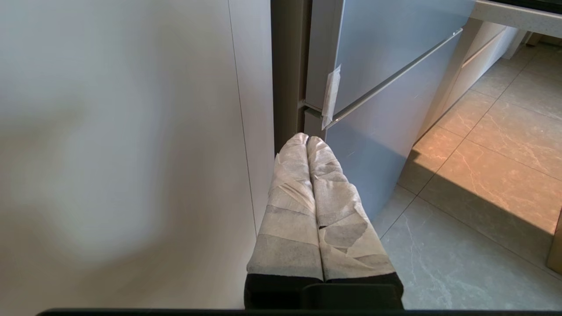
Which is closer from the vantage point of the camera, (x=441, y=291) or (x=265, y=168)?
(x=265, y=168)

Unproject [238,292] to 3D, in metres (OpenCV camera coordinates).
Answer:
(-0.110, 0.353, 0.771)

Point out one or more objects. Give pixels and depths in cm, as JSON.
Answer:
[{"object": "white cabinet", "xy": [132, 154], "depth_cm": 32.3}, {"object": "fridge", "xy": [386, 105], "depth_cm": 62.4}]

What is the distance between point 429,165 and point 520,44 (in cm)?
189.9

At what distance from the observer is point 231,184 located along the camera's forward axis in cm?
49.3

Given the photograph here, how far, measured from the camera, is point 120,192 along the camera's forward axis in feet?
1.109

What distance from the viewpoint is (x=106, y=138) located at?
0.292 metres

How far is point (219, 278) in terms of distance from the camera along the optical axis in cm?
64.4

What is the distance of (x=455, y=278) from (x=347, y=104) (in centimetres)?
97.0

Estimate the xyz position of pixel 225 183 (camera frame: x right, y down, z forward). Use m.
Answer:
(-0.091, 0.037, 0.479)

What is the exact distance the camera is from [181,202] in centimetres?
42.6

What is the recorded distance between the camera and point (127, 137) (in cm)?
30.8

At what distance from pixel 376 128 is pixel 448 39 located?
0.325m

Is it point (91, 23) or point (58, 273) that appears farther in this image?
point (58, 273)

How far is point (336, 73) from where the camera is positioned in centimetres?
41.9

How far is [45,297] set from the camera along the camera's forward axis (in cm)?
33.5

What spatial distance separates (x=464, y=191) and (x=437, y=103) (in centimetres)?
44.1

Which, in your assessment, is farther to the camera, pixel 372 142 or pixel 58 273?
pixel 372 142
